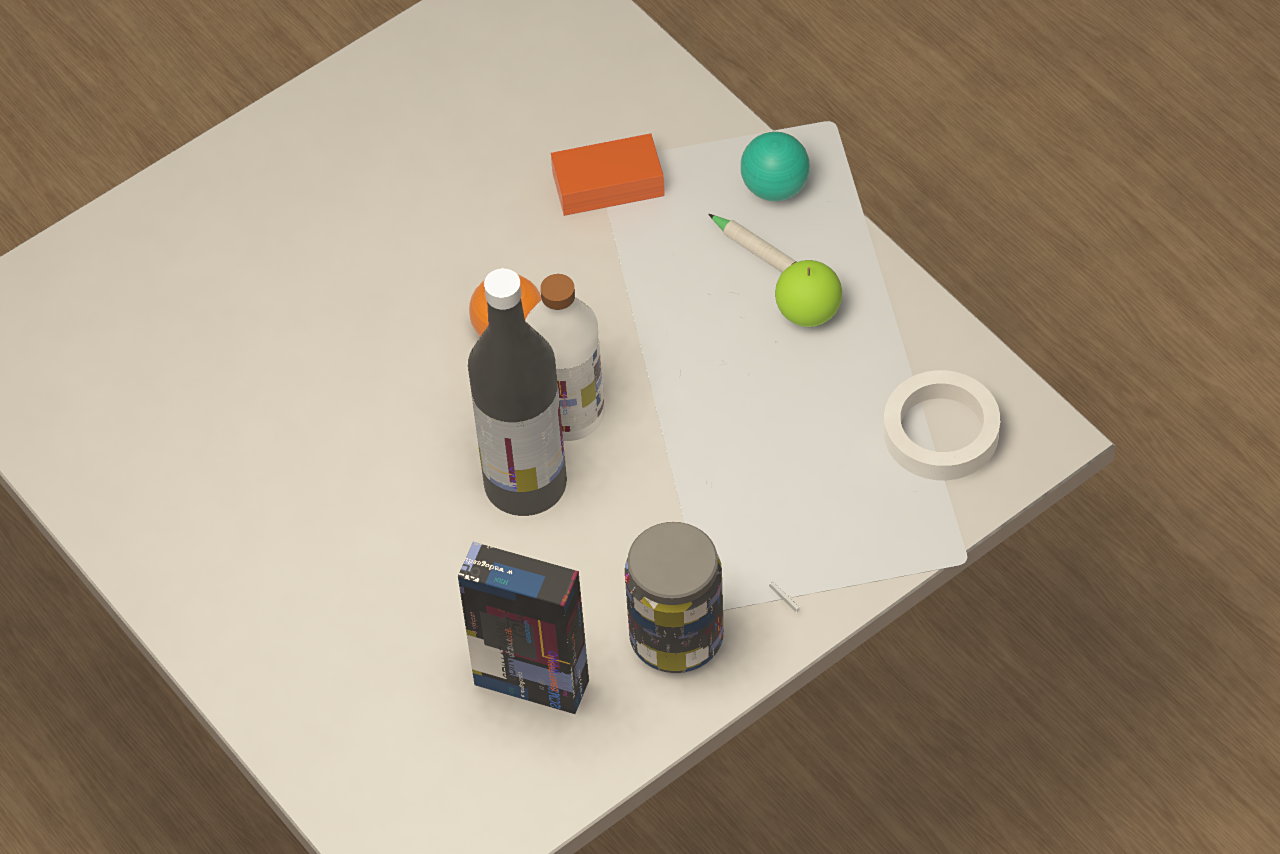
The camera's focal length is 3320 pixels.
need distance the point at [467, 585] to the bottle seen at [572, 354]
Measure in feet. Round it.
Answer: 1 ft
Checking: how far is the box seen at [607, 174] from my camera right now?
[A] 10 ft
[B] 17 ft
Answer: [A]
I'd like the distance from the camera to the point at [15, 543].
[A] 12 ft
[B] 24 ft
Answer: [A]
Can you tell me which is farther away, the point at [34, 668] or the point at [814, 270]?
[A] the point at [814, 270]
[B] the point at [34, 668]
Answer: [B]
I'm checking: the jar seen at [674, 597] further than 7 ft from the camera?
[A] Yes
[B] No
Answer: [A]
